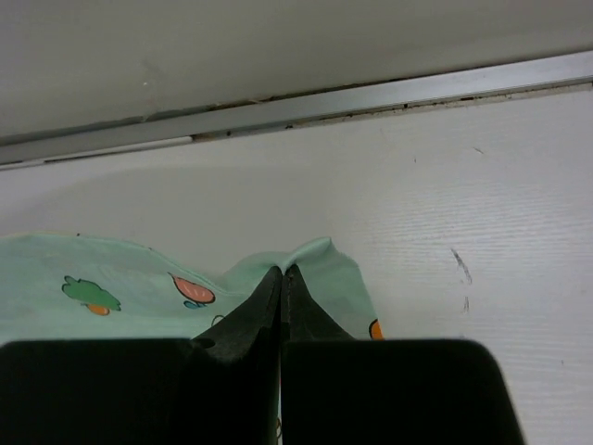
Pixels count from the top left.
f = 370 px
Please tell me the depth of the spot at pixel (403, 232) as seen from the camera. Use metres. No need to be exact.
I'd say 0.28 metres.

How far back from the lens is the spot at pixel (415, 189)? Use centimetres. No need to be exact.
28 centimetres from the camera.

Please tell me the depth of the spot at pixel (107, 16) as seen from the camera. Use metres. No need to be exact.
It's about 0.23 metres away.

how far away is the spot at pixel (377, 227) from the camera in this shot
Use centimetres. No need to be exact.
28 centimetres.

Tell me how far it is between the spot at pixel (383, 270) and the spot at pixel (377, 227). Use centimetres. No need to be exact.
My estimate is 3 centimetres.

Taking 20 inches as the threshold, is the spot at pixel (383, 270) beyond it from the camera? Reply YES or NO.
NO.

